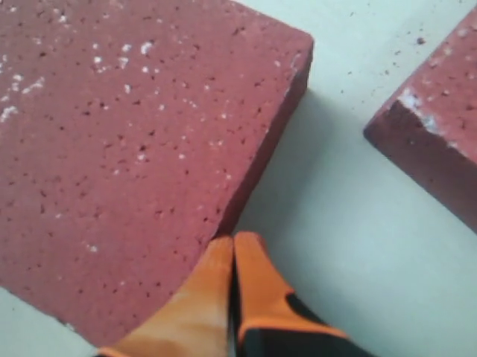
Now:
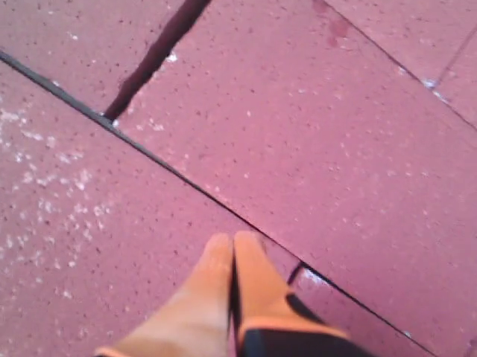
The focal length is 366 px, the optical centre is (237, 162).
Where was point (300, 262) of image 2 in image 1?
out of view
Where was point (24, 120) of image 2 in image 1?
out of view
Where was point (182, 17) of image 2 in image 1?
out of view
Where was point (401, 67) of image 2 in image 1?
out of view
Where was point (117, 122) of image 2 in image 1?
out of view
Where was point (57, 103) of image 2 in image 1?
out of view
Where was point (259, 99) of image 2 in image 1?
out of view
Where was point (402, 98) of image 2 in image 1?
out of view
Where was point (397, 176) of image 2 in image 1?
out of view
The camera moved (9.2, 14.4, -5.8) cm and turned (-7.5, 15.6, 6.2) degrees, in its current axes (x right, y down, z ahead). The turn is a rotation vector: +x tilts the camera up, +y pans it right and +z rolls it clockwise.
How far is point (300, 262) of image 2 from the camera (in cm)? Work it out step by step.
Match in image 1: out of view, so can't triangulate
Estimated depth ≈ 19.8 cm
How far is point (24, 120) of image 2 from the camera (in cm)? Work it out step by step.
Match in image 1: out of view, so can't triangulate
Estimated depth ≈ 17.6 cm
